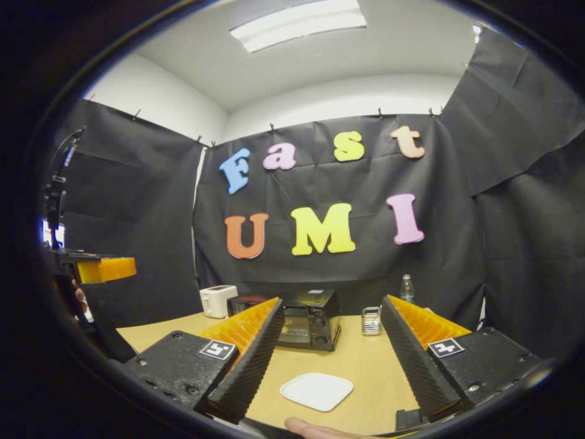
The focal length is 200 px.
depth of pixel (217, 266) ... 123 centimeters.
less depth (pixel (417, 102) vs pixel (361, 239)) ... Pixel (361, 239).
pixel (342, 100) depth from viewpoint ... 185 centimeters.
pixel (315, 266) depth estimate ... 105 centimeters.
depth of pixel (295, 255) ... 111 centimeters.
pixel (453, 103) z distance from camera ... 69 centimeters.
pixel (361, 239) → pixel (217, 266) length ... 94 centimeters.
